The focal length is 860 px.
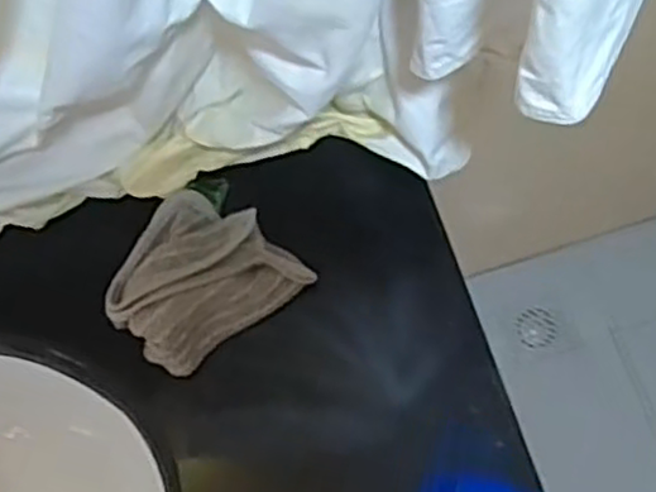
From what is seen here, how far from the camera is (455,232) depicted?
1353 millimetres

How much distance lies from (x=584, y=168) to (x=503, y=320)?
29.0 centimetres

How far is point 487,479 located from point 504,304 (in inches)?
34.81

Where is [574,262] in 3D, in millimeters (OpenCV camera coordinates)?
(428, 29, 1465)

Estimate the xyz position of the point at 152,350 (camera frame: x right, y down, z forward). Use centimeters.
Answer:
(-11.4, 6.8, 56.3)

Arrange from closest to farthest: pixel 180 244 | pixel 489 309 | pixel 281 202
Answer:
pixel 180 244, pixel 281 202, pixel 489 309

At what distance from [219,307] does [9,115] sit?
0.182m

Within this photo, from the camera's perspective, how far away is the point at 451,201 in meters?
1.325

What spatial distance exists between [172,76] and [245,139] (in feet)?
0.204

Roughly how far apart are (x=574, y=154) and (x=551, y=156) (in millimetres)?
48

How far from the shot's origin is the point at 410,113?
22.17 inches

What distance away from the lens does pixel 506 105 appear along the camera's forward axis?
130.9 centimetres

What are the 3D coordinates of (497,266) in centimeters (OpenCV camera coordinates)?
(27.9, 3.3, 139.8)

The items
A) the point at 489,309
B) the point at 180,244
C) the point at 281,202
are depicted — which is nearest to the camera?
the point at 180,244

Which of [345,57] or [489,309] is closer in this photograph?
[345,57]

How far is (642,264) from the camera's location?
148.4cm

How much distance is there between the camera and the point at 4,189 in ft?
1.959

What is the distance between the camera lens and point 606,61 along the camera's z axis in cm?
35.0

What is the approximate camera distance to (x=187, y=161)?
0.618 metres

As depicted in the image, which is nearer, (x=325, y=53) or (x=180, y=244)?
(x=325, y=53)

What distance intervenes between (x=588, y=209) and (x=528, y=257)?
132mm

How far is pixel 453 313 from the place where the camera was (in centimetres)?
61.0

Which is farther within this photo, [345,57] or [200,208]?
[200,208]
